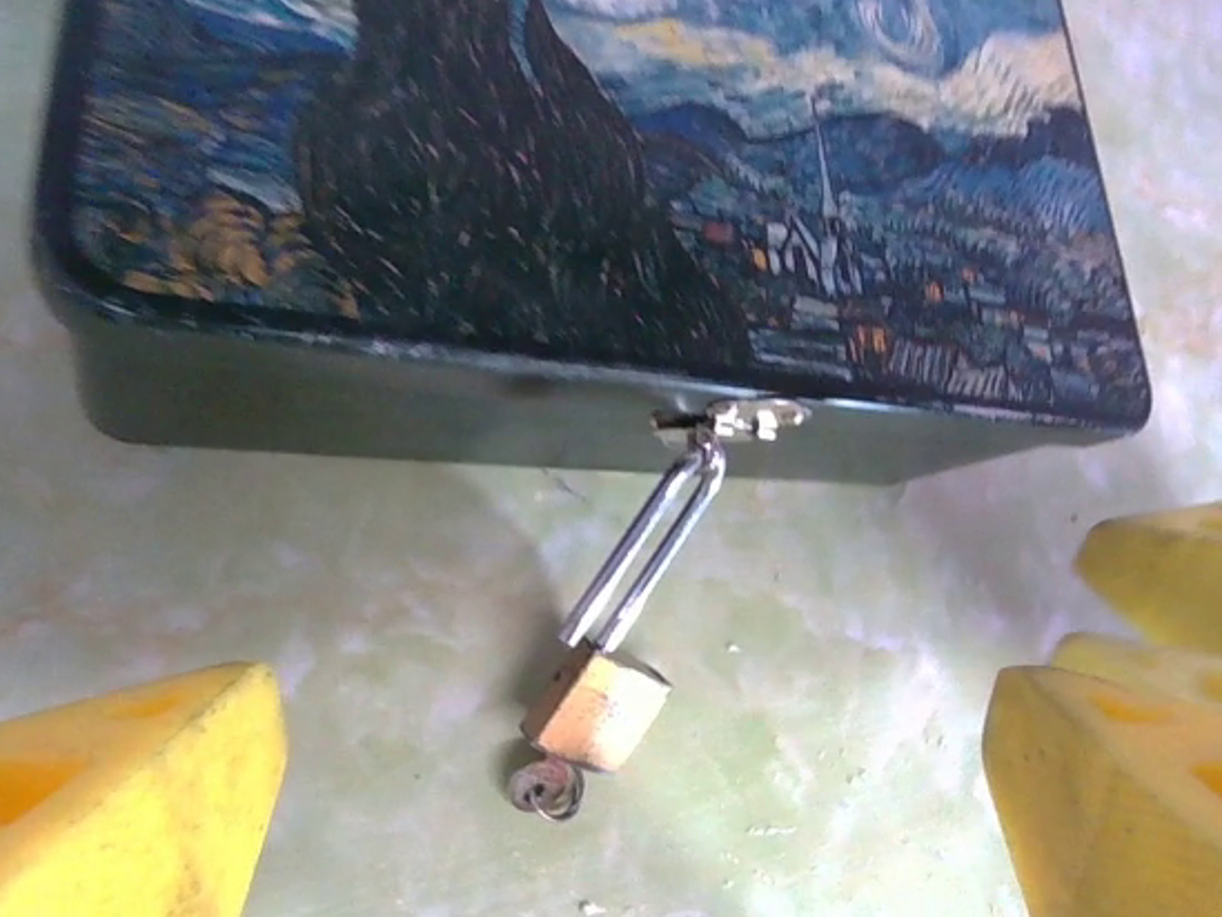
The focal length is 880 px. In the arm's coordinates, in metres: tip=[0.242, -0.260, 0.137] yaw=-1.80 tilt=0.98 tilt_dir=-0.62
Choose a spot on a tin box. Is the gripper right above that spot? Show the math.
Tin box: at (582, 116)
Going straight down, the gripper lands at: (362, 681)
Offset right in the image ≈ 0.008 m
Offset up in the image ≈ 0.097 m
Image right, in the arm's axes = (cos(yaw), sin(yaw)) = (cos(-1.80), sin(-1.80)) = (-0.227, -0.974)
Image up, in the arm's axes = (-sin(yaw), cos(yaw)) = (0.974, -0.227)
Move = offset right * image right + offset up * image up = 0.008 * (-0.227, -0.974) + 0.097 * (0.974, -0.227) = (0.093, -0.030) m
Goal = tip + move = (0.242, -0.260) + (0.093, -0.030) = (0.335, -0.290) m
Distance to move = sqrt(0.093^2 + (-0.030)^2) = 0.098 m
Lined up (within 0.02 m)? 0.098 >= 0.02, so no
